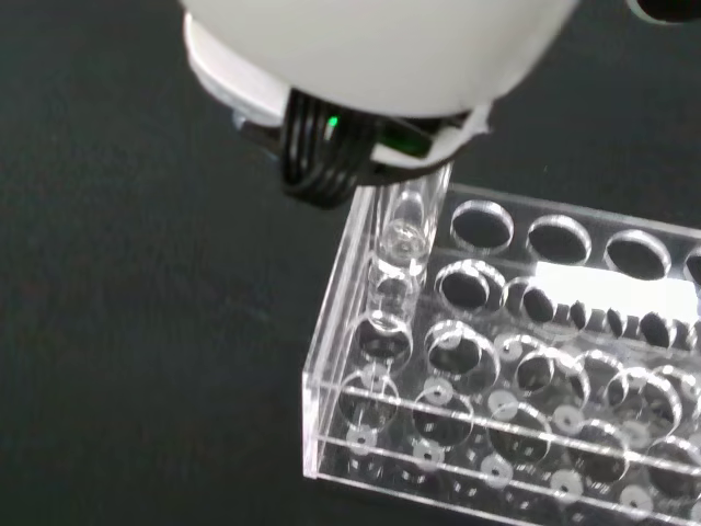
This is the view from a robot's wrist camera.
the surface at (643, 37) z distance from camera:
393 millimeters
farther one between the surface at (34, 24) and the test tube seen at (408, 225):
the surface at (34, 24)
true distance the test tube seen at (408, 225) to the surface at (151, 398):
123 millimeters
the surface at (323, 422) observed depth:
209 millimeters
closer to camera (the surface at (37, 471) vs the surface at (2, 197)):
the surface at (37, 471)
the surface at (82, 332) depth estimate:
259 millimeters
